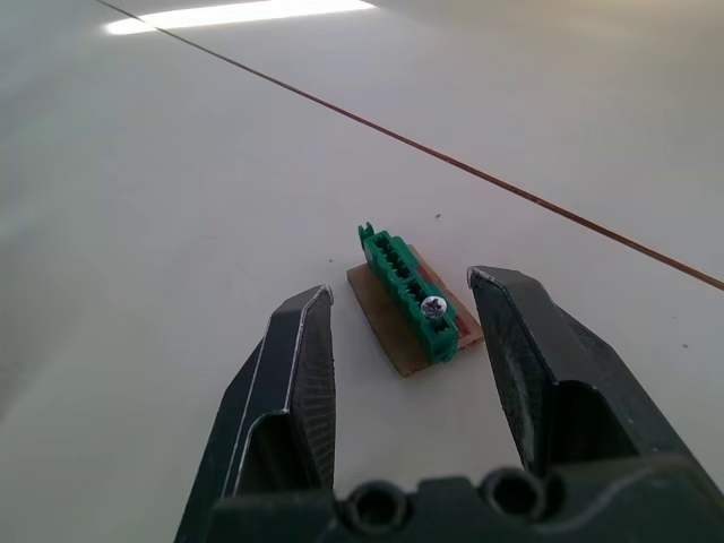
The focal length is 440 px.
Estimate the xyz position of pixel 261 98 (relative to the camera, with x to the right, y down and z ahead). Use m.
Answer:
(-0.048, -0.083, 0.215)

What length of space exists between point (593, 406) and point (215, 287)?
11.5 cm

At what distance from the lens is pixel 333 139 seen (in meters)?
0.190

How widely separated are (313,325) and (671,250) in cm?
12.6

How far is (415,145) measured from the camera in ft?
0.611

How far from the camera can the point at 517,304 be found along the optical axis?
0.244ft

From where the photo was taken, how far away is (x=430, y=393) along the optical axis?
0.116 m

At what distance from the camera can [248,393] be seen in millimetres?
66

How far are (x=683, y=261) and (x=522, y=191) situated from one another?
56 millimetres

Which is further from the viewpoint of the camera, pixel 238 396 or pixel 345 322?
pixel 345 322

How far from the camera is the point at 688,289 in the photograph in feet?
0.435

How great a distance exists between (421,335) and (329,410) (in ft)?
0.130

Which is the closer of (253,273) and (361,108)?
(253,273)

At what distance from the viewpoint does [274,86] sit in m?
0.222

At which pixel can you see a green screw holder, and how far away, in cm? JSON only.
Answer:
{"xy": [410, 301], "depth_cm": 11.3}

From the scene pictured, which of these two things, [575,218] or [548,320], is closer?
[548,320]

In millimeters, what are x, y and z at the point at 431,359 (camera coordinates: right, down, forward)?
(18, 23, 116)

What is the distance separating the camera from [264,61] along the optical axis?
0.240m
